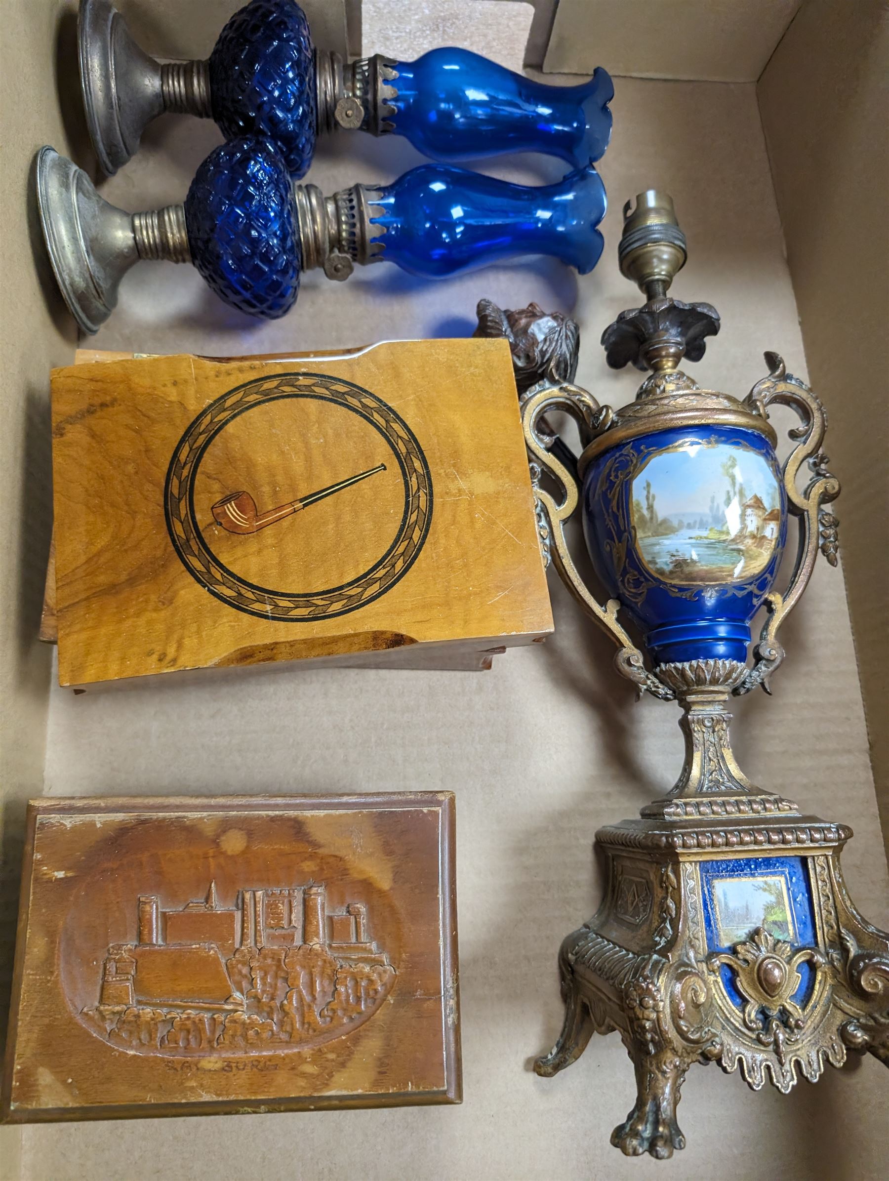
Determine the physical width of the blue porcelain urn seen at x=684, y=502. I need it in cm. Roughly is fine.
12
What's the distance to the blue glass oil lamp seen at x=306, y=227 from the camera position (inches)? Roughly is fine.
20
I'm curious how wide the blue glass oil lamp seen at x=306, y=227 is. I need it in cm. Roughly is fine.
7
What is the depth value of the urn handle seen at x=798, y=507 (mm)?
485
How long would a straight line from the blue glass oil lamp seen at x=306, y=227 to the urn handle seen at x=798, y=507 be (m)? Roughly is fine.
0.24
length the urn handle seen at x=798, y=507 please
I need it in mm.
142
